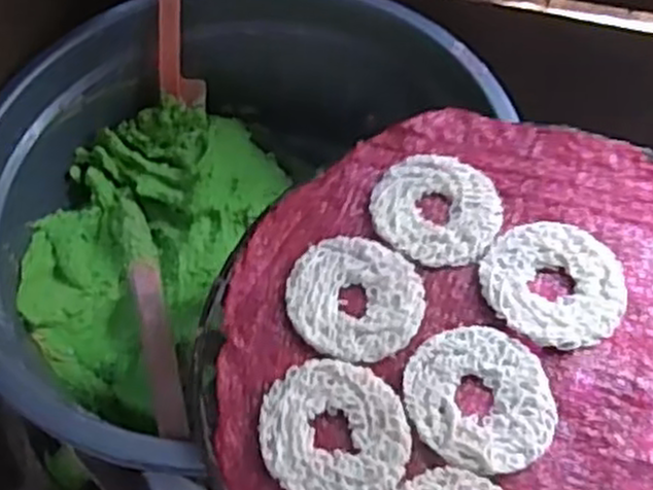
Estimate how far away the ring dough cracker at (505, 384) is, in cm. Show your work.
Endpoints: (403, 401), (554, 401)
Physical size: about 8.4 cm
Apparent size = 554 - 403 = 151 px
Focal length: about 780 px
Depth = focal length * physical size / apparent size = 780 * 8.4 / 151 = 43.4 cm
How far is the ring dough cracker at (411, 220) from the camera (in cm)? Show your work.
Endpoints: (368, 211), (503, 211)
Physical size: about 8.7 cm
Apparent size = 503 - 368 = 135 px
Depth = focal length * physical size / apparent size = 780 * 8.7 / 135 = 50.3 cm
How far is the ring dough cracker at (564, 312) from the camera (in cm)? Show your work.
Endpoints: (480, 287), (627, 287)
Physical size: about 8.8 cm
Apparent size = 627 - 480 = 147 px
Depth = focal length * physical size / apparent size = 780 * 8.8 / 147 = 46.7 cm
